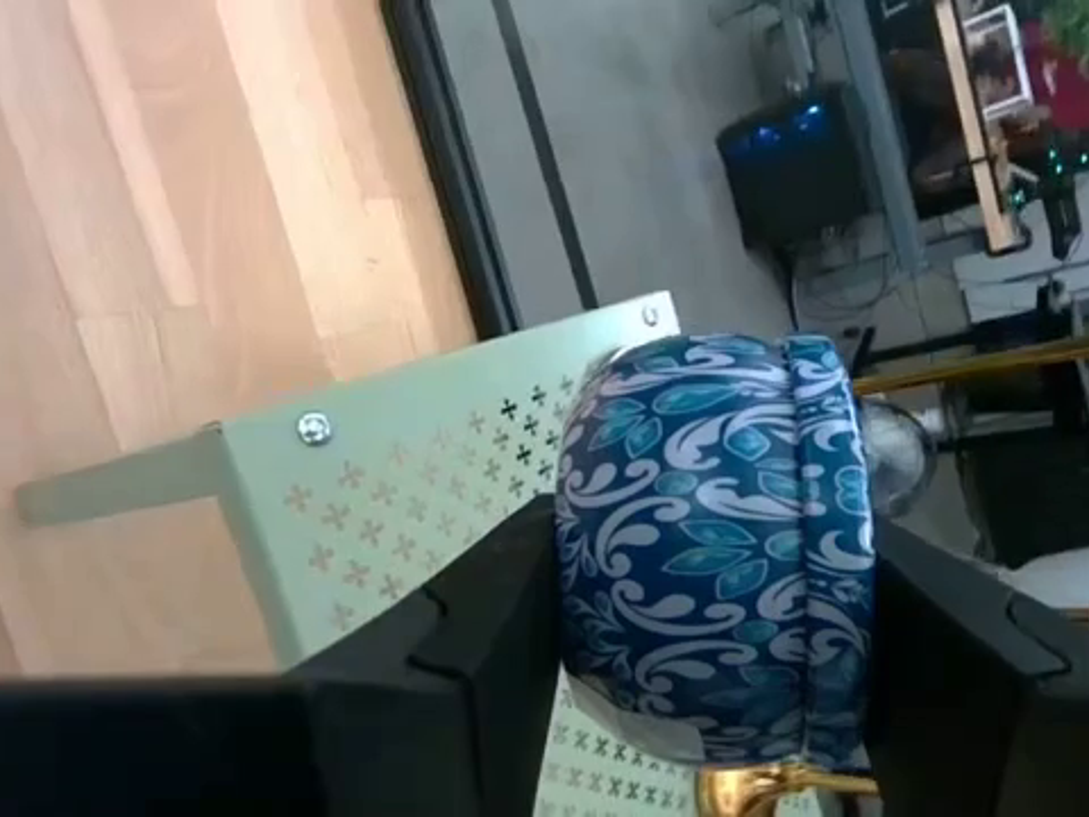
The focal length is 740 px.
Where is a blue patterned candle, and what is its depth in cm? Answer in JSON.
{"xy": [715, 557], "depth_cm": 8.4}
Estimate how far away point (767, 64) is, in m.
3.266
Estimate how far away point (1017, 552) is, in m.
4.903
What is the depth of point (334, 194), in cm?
36.4
